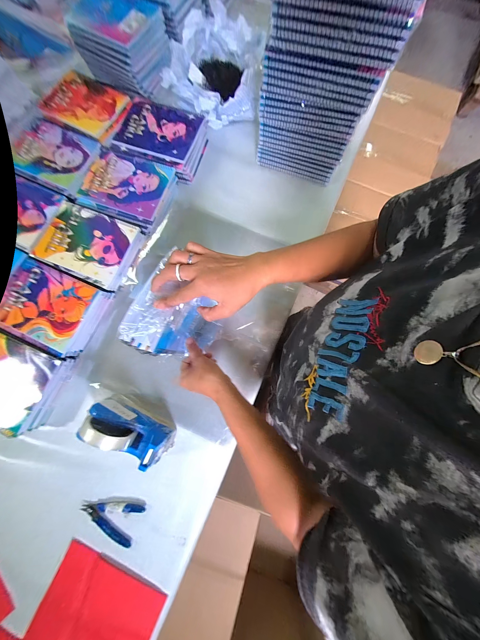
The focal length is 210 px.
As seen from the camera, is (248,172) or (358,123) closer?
(358,123)

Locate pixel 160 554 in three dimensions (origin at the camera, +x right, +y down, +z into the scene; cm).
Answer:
(-15.3, 45.3, 39.7)

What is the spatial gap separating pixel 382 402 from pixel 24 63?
1.177 meters

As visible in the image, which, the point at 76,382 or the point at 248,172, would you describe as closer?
the point at 76,382

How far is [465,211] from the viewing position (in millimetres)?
169

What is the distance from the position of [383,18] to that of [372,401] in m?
0.488

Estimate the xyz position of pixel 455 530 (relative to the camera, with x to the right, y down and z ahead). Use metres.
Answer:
(0.111, 0.108, 0.105)

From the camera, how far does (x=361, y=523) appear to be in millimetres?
161

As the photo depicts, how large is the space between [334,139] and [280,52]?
17.5 cm

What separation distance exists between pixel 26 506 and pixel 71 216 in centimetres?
61.9

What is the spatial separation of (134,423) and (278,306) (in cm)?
38.6

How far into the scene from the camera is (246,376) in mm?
461

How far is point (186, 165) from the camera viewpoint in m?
0.516

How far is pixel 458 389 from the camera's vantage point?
12.5 cm

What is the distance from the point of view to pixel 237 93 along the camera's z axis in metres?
0.506

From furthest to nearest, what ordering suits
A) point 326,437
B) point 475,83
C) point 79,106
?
point 475,83, point 79,106, point 326,437

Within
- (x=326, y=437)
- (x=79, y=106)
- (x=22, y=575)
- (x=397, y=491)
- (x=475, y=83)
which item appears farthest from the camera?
(x=475, y=83)

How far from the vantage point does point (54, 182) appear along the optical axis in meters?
0.498

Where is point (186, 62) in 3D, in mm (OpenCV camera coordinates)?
(-145, -697, 557)

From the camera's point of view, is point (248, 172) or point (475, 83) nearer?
point (248, 172)

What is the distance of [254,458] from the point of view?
28.9 cm

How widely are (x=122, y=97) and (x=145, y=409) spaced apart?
802mm

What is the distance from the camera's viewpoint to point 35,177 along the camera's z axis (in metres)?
0.502
